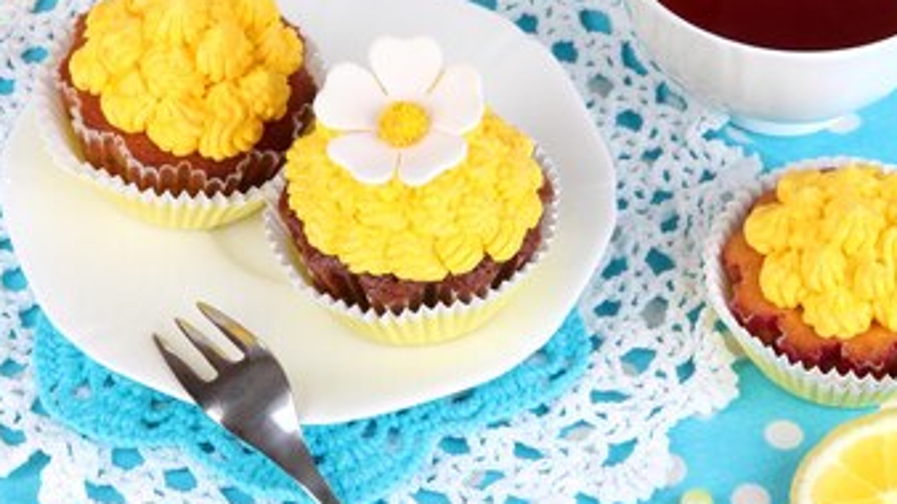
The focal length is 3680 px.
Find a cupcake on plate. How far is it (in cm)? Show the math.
Pixel: (412, 197)
Opposite edges: (386, 38), (433, 340)
Span in pixels = sqrt((433 - 386)**2 + (340 - 38)**2) = 306 px
Real span ~ 7.9 cm
Distance = focal length * real span / span in pixels = 3680 * 7.9 / 306 = 95.0 cm
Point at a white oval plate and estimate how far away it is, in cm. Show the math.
Pixel: (240, 263)
Opposite edges: (38, 295), (601, 147)
Span in pixels = sqrt((601 - 38)**2 + (295 - 147)**2) = 582 px
Real span ~ 15.5 cm
Distance = focal length * real span / span in pixels = 3680 * 15.5 / 582 = 98.0 cm
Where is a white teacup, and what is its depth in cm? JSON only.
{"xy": [731, 59], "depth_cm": 97.4}
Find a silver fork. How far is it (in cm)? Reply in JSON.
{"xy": [282, 444], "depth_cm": 93.4}
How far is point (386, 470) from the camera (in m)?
0.944
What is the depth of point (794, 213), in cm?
95.0
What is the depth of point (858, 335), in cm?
94.2
